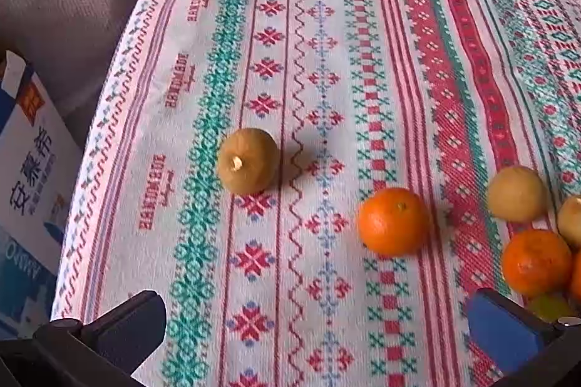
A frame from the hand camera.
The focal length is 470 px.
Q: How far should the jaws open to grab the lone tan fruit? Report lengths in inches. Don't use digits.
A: One inch
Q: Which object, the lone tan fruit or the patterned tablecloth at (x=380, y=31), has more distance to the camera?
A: The patterned tablecloth
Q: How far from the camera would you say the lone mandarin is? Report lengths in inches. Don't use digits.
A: Seven inches
